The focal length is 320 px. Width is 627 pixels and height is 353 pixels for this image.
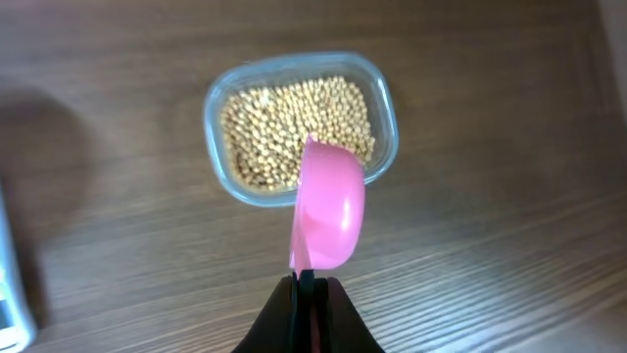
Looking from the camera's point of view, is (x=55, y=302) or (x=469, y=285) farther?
(x=469, y=285)

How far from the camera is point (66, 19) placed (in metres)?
0.292

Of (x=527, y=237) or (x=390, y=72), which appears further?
(x=527, y=237)

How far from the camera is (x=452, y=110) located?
38.4 centimetres

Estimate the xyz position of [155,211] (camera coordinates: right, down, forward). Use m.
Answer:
(-0.148, 0.034, 0.302)

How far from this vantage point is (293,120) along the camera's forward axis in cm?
30.2

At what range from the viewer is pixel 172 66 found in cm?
31.2

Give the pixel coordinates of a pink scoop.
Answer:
[328, 210]

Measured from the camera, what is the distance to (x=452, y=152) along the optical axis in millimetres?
381

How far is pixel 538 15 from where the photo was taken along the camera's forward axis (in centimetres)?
42.2

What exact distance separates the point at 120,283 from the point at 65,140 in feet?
0.461

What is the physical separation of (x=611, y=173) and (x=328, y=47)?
43.2cm

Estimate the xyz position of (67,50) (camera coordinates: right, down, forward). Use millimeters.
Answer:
(-225, -116, 291)

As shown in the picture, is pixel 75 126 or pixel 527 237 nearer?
pixel 75 126

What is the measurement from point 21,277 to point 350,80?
34.3 centimetres

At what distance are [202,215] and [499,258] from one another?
0.354 m

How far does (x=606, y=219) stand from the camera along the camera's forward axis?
17.04 inches

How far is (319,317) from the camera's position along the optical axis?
81 mm
